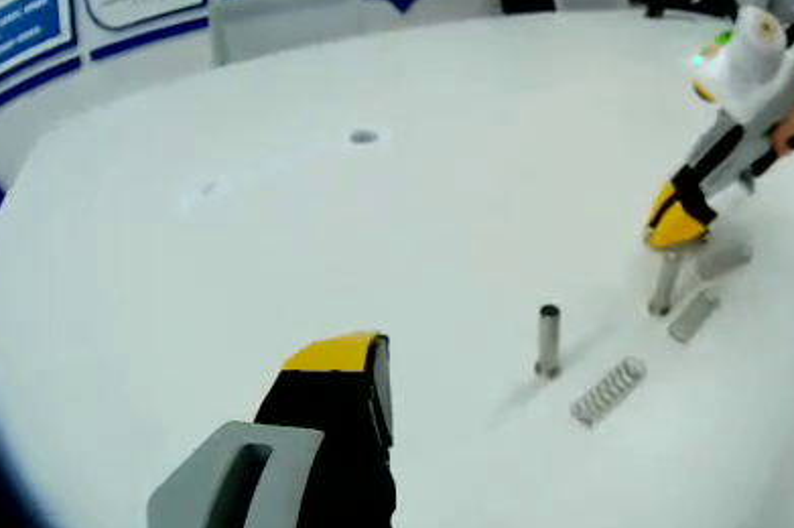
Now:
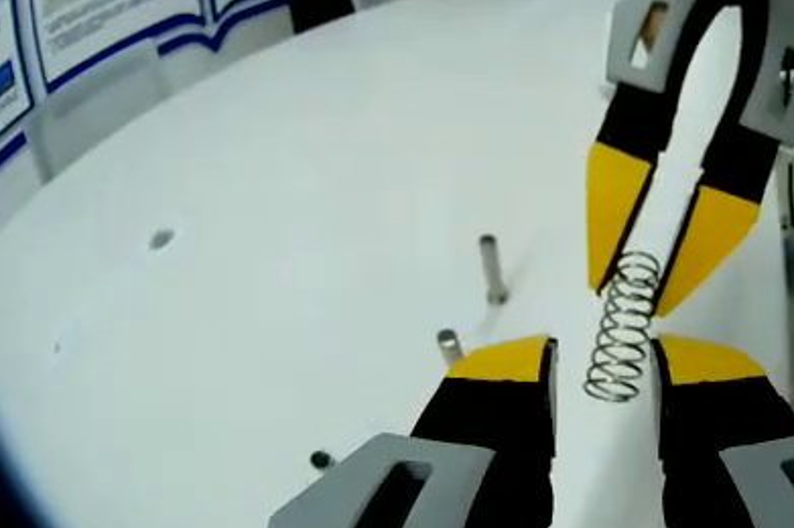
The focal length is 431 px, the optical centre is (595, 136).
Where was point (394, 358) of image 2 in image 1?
[596, 274]
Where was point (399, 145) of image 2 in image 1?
[610, 125]
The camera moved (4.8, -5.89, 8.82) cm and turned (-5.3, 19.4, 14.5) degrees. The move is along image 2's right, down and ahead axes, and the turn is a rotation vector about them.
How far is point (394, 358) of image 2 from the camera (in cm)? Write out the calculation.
Same point in image 1: (596, 274)
Lens distortion: too large to triangulate
Estimated depth ≈ 23.9 cm
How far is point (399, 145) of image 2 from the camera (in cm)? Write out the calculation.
Same point in image 1: (610, 125)
Lens distortion: too large to triangulate
Estimated depth ≈ 48.4 cm
